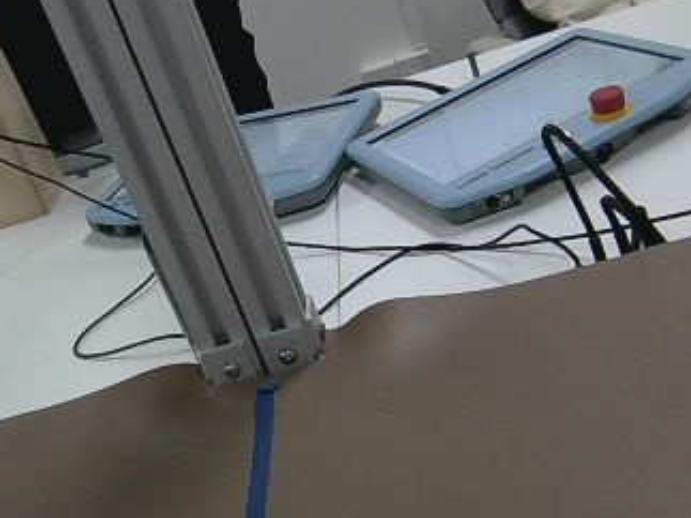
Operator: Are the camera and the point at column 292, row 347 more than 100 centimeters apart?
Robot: no
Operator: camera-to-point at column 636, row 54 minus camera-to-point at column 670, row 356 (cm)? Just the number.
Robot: 51.9
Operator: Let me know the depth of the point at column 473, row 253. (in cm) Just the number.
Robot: 80.9
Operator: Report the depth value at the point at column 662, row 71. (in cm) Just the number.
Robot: 91.4
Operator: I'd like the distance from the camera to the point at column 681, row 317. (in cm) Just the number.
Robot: 48.7
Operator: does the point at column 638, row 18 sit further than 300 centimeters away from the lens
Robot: no
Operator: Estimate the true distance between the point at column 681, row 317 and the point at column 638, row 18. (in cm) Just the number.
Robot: 75.0
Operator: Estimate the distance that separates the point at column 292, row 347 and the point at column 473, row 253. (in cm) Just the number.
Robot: 30.6
